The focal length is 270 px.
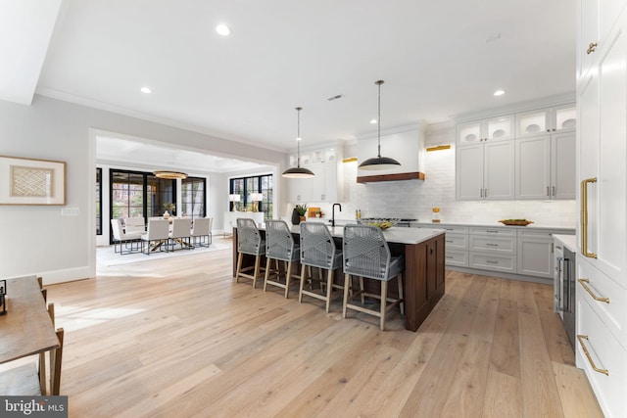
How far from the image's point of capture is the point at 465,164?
468cm

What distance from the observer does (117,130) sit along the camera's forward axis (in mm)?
4348

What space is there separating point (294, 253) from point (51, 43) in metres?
3.26

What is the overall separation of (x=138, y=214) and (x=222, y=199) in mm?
2960

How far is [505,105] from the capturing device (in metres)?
4.26

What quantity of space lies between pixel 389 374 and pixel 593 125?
6.51 feet

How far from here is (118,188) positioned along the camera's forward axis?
8.12 meters

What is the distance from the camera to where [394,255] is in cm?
294

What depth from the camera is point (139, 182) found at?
8586 mm

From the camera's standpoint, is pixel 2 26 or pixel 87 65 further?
pixel 87 65

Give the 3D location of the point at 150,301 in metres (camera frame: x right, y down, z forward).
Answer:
(-1.93, 1.10, 3.17)

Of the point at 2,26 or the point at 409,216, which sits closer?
the point at 2,26

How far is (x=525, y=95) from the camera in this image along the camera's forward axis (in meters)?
3.90

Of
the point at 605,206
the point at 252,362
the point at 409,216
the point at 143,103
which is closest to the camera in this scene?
the point at 605,206

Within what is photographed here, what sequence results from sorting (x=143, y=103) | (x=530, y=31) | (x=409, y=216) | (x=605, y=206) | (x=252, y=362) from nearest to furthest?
1. (x=605, y=206)
2. (x=252, y=362)
3. (x=530, y=31)
4. (x=143, y=103)
5. (x=409, y=216)

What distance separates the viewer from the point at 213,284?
3908mm

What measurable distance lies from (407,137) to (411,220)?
164 cm

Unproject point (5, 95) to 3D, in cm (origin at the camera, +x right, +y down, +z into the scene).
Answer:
(-385, -142, 335)

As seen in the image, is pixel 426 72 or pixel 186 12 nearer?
pixel 186 12

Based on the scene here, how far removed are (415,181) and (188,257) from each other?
516 centimetres

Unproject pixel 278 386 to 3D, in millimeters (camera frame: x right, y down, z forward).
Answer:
(-222, 1131, 1707)

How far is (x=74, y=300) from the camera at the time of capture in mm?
3209

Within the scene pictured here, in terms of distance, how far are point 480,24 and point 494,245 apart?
3.24 m
